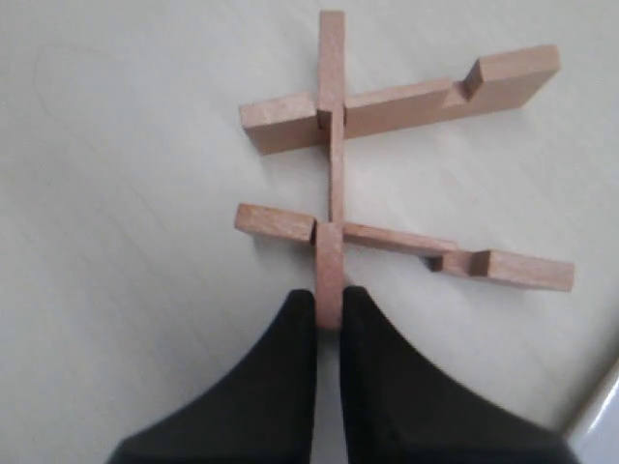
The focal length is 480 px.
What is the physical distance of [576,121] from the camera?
0.133 metres

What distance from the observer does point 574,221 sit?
0.423 ft

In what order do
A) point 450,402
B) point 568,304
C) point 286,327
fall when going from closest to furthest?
point 450,402, point 286,327, point 568,304

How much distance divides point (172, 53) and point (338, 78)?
0.059 m

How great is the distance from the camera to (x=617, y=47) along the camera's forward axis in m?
0.136

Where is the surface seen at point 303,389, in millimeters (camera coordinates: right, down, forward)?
(-1, 26, 72)

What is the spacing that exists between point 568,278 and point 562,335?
1.17 inches

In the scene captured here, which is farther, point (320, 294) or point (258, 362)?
point (320, 294)

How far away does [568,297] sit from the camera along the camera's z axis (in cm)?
12.6

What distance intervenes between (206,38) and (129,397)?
104 mm

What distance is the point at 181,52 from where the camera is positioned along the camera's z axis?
14.2 centimetres

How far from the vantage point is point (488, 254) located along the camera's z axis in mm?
106

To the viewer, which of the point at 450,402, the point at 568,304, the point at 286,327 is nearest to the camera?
the point at 450,402

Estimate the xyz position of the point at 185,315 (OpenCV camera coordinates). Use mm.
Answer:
(-34, 28, 130)

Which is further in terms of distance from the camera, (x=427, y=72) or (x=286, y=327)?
(x=427, y=72)

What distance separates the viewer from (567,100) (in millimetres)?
134

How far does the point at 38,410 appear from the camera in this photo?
0.422 ft

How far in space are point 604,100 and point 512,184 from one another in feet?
0.116

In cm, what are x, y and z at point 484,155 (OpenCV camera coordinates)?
(4.9, -1.6, 13.3)

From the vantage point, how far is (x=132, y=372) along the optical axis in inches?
5.07

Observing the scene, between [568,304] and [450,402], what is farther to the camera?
[568,304]

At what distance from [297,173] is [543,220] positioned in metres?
0.068

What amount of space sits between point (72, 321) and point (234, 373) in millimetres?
75
